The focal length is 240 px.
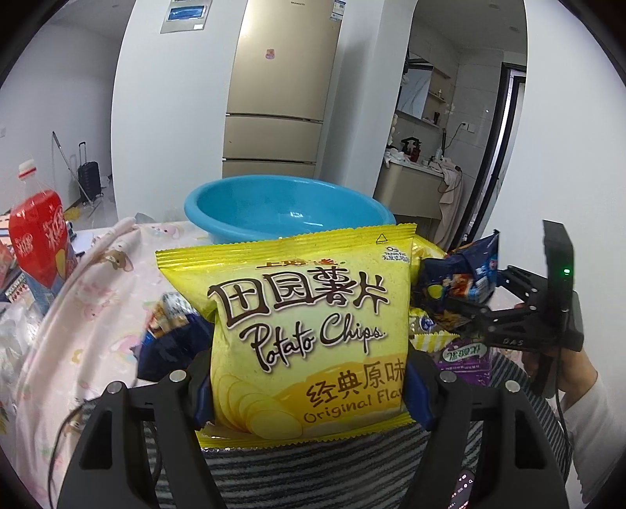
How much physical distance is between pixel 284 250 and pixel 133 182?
1995mm

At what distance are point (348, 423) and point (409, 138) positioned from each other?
2191 millimetres

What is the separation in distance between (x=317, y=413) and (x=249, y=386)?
0.085 ft

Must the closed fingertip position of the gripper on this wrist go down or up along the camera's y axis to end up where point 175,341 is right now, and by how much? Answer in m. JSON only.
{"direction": "down", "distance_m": 0.023}

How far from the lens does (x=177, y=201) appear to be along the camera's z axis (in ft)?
5.402

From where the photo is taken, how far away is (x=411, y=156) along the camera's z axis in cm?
193.0

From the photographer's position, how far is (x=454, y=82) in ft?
5.208

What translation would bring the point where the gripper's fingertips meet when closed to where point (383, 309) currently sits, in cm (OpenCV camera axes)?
(2.9, -1.6, -3.6)

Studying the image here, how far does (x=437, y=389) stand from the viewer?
0.070 meters

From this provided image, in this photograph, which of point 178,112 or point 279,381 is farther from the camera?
point 178,112

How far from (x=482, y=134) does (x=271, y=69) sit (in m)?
1.866

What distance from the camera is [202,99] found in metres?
1.268

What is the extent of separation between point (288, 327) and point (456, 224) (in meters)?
2.375

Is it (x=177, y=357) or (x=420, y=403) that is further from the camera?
(x=177, y=357)

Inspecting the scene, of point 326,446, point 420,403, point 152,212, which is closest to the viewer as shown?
point 420,403

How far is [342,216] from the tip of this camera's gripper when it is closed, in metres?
0.405

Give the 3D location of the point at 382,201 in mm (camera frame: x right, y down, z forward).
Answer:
(529, -480, 1740)

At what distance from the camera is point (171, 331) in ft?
0.498

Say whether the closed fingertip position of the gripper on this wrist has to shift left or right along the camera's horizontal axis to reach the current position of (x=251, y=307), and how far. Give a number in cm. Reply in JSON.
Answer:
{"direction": "left", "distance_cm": 2.2}

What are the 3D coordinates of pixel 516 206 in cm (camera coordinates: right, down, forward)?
(60.7, -17.3, 51.1)

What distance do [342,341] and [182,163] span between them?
6.205 feet

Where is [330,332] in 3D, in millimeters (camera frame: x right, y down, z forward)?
(6, 24, 84)

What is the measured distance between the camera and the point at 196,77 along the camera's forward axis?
114.5 centimetres

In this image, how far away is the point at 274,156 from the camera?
1217 mm

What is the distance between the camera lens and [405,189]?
1.674 meters

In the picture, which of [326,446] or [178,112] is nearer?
[326,446]

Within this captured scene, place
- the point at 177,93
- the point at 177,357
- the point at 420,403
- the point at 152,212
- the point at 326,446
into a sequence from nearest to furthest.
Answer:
the point at 420,403 → the point at 177,357 → the point at 326,446 → the point at 177,93 → the point at 152,212
